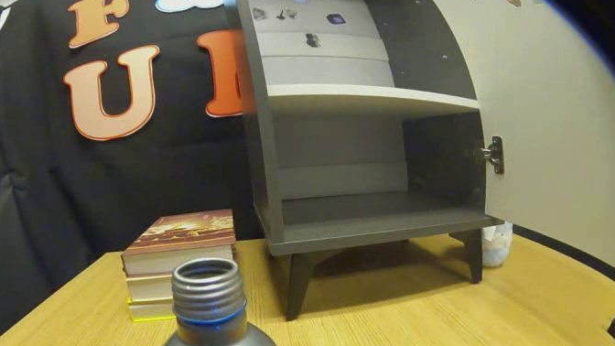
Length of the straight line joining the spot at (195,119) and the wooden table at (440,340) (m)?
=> 0.82
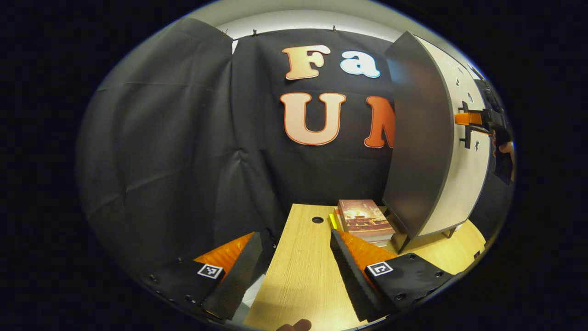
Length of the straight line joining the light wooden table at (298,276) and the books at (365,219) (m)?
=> 0.34
